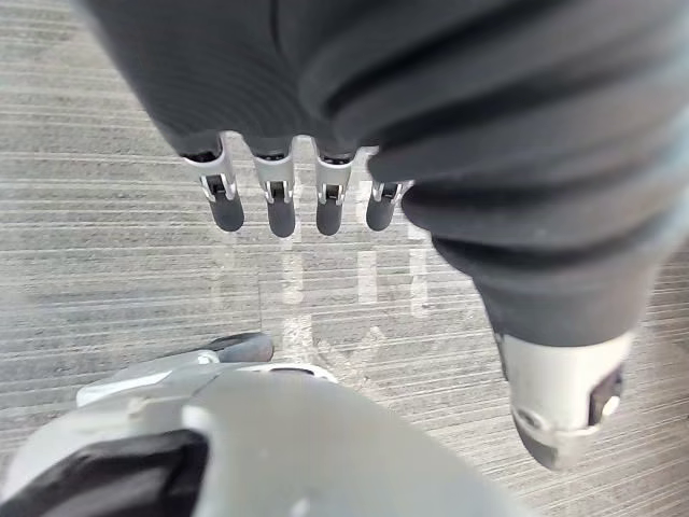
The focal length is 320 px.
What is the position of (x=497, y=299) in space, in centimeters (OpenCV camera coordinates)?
(3.2, 0.7, 7.2)

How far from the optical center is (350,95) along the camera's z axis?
0.060m

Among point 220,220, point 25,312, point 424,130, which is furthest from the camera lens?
point 25,312

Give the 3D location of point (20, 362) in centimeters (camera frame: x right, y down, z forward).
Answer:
(-53.0, 15.1, 51.5)

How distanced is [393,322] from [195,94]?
661mm

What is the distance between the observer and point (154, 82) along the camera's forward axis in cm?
6.7

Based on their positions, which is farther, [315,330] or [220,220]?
[315,330]

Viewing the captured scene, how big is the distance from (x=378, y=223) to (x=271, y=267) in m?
0.483

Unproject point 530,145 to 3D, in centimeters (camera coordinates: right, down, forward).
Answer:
(2.7, -1.9, 5.0)

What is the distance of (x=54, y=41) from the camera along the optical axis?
0.556 metres

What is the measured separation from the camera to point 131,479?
0.066 m

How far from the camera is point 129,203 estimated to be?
574 millimetres

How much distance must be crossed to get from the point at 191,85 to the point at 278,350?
0.604 metres

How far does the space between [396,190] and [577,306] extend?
10.3 centimetres

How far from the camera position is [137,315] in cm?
56.5

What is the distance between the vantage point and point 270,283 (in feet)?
2.072

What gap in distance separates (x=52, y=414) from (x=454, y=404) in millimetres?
743

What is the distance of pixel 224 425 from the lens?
68 mm

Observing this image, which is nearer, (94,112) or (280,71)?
(280,71)

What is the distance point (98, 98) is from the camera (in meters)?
0.571

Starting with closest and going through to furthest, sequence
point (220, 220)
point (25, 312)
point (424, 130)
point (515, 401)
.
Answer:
point (424, 130)
point (515, 401)
point (220, 220)
point (25, 312)

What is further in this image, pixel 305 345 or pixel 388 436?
pixel 305 345

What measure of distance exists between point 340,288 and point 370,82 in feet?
2.042
